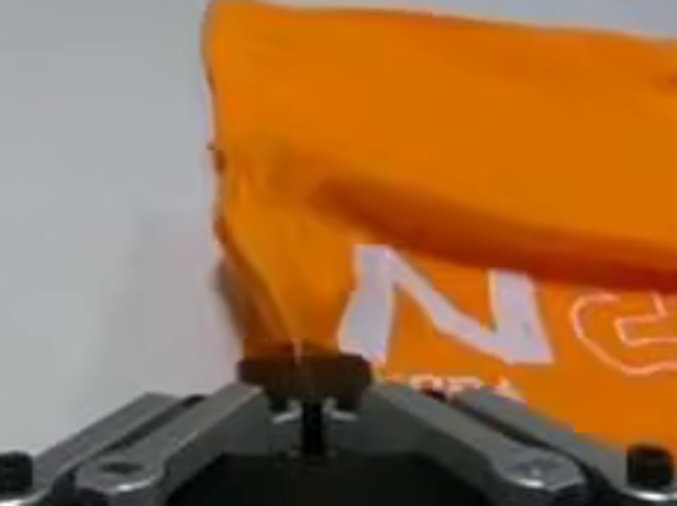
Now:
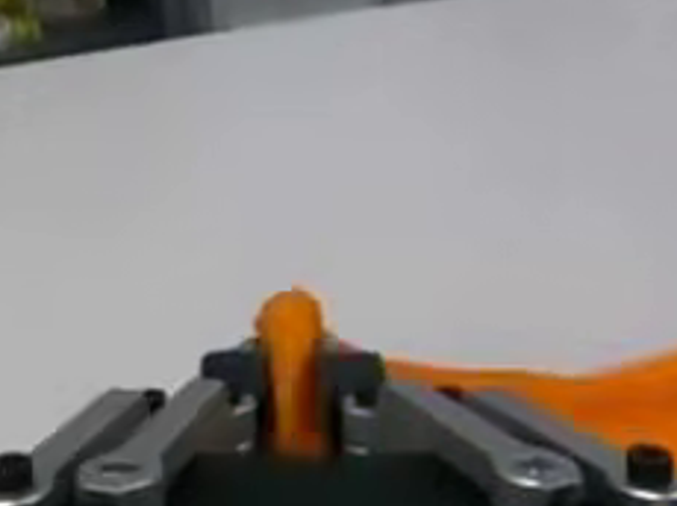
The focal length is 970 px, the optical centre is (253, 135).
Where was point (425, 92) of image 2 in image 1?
[567, 15]
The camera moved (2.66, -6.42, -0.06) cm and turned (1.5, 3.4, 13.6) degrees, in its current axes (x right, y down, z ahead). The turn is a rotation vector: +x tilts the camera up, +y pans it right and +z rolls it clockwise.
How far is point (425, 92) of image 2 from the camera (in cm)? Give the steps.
Match in image 1: (567, 15)
Lens distortion: small
Corrected for the turn = (567, 15) rotated by (-1.5, -3.4, -13.6) degrees = (471, -20)
Disparity in y = -20 - 92 = -112 px
Pixels from centre = -20 - 135 = -155 px
Depth = (focal length * move down - pixels from centre * move ahead) / disparity = (970 * (-6.42) - (-155) * (-0.06)) / (-112) = (-6227.4 - 9.3) / (-112) = -6236.7 / (-112) = 55.7 cm
